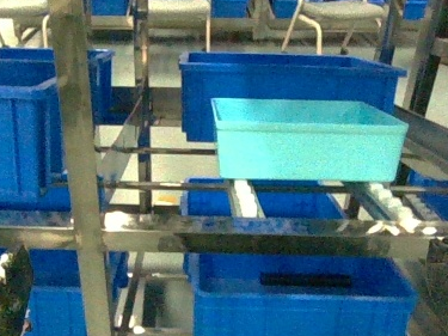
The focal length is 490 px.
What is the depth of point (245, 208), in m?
0.736
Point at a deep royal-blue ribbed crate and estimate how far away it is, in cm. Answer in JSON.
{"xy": [251, 324], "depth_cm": 93.7}
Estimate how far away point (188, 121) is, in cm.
107.0
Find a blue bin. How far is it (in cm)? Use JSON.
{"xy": [220, 74], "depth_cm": 103.2}
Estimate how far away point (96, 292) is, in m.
0.724
